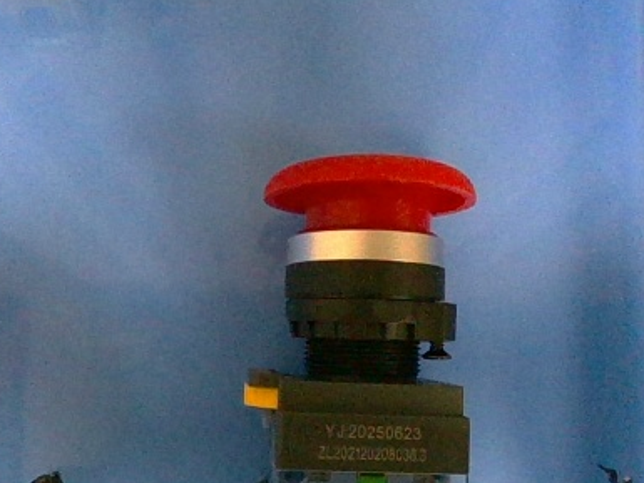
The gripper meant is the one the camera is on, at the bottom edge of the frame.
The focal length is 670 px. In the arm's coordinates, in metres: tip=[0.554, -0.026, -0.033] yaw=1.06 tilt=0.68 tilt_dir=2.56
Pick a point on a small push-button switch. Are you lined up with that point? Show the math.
Small push-button switch: at (370, 433)
Where the gripper would land if lowered vertically: (327, 481)
Error right in the image: about 0.007 m
Error up in the image: about 0.008 m
Image right, in the arm's axes = (cos(yaw), sin(yaw)) = (cos(1.06), sin(1.06)) = (0.489, 0.872)
Image up, in the arm's axes = (-sin(yaw), cos(yaw)) = (-0.872, 0.489)
Move = error right * image right + error up * image up = 0.007 * (0.489, 0.872) + 0.008 * (-0.872, 0.489) = (-0.004, 0.010) m
Goal = tip + move = (0.554, -0.026) + (-0.004, 0.010) = (0.550, -0.016) m
Length of the move = sqrt((-0.004)^2 + 0.010^2) = 0.011 m
Lined up (within 0.02 m)? 0.011 < 0.02, so yes
